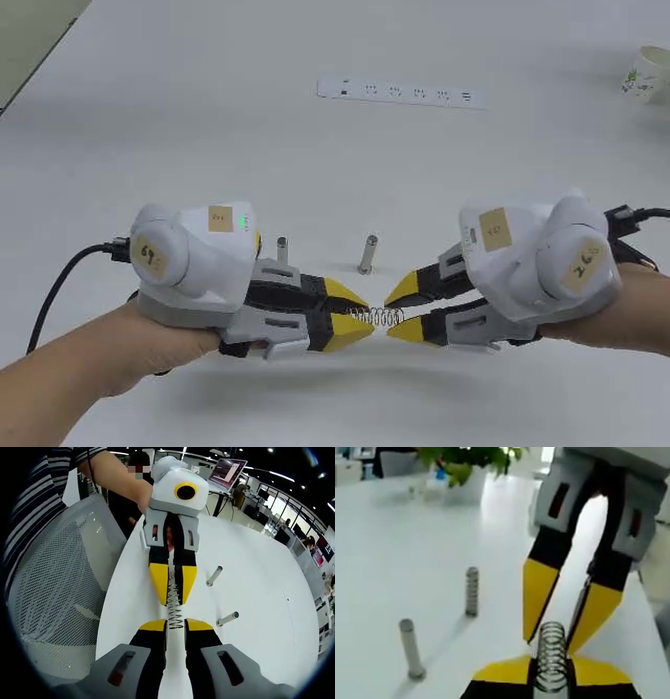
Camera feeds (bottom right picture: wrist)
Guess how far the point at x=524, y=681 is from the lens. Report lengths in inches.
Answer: Its depth is about 4 inches.
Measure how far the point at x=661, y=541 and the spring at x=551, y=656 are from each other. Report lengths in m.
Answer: approx 4.26 meters
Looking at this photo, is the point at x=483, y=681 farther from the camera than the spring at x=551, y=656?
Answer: no
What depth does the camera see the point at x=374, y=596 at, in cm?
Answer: It's 29 centimeters away.
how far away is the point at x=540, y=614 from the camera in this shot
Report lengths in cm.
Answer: Approximately 14 centimeters.
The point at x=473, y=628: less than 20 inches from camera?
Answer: yes
